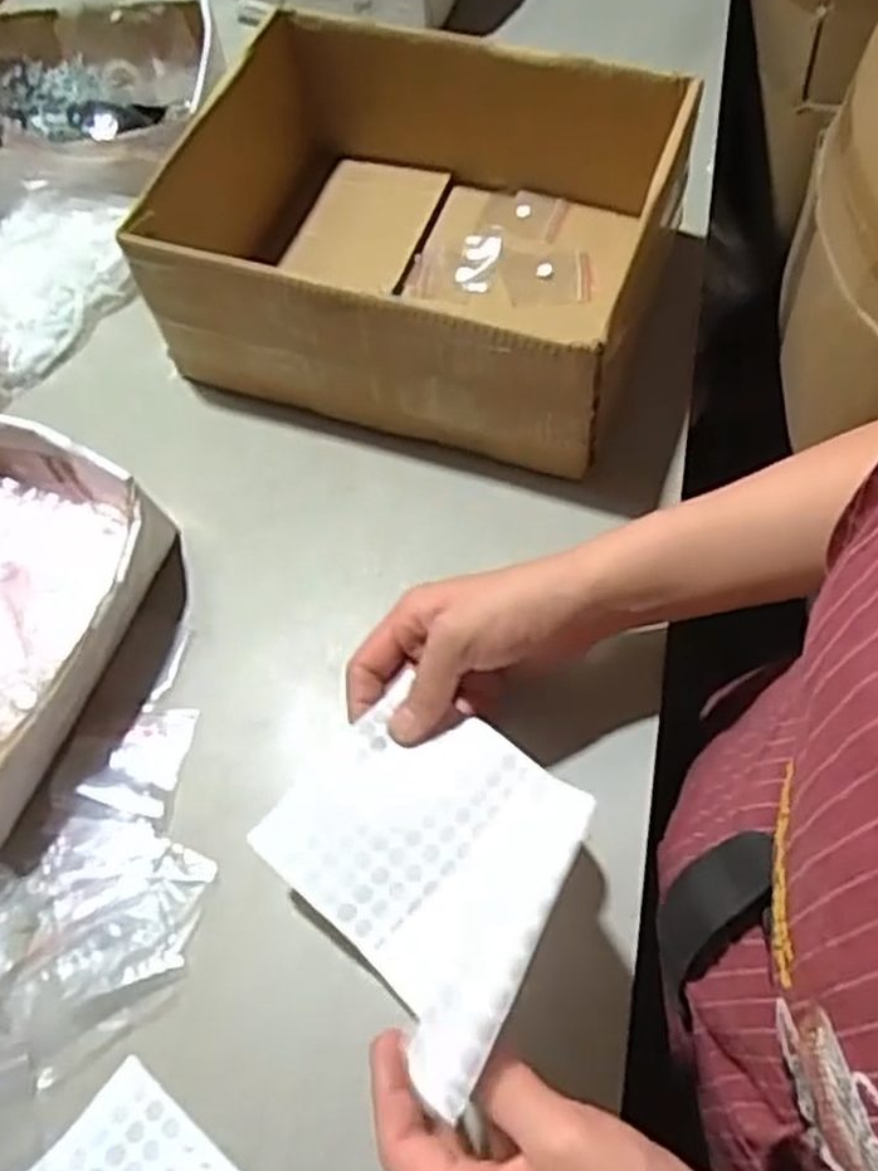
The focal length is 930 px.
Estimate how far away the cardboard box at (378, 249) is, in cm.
63.6
